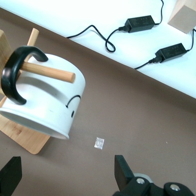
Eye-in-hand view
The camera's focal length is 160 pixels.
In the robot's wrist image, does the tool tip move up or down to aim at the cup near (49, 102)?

up

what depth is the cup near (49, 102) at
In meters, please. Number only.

0.171

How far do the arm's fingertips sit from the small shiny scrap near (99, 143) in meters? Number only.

0.304

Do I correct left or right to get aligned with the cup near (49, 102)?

left

